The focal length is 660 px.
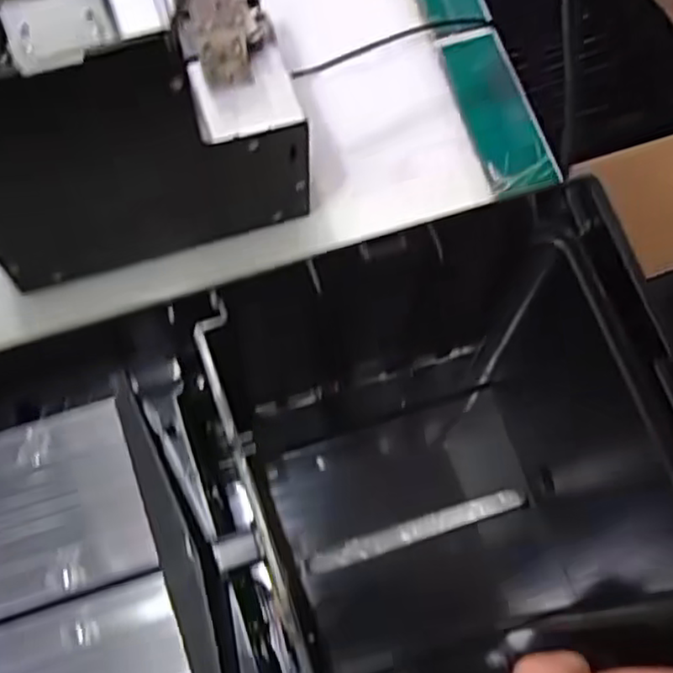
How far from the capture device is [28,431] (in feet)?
0.815

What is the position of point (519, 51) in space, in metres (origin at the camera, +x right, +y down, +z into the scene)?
(0.242, -0.354, 1.013)

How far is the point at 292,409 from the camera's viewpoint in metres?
0.364

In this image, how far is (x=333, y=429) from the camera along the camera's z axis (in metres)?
0.366

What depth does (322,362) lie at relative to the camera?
37.2 cm

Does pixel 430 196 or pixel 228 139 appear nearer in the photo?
pixel 228 139

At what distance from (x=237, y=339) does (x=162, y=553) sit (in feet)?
0.501

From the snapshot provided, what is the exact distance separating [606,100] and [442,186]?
61.3 cm

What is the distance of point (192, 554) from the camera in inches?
8.73

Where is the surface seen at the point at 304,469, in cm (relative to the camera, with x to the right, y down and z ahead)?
(-1.9, 7.7, 35.7)

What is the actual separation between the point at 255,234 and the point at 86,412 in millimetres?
205

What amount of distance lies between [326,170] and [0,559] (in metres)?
0.303

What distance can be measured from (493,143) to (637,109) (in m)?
0.584

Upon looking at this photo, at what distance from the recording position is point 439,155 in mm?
457

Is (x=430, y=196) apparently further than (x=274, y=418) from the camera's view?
Yes

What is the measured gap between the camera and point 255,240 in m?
0.435

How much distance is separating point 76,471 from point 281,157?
21.5 cm

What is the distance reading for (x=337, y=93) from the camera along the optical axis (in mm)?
482

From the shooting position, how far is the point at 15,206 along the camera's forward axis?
35.6 centimetres

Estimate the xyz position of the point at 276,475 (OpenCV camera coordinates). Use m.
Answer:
(-0.034, 0.080, 0.352)
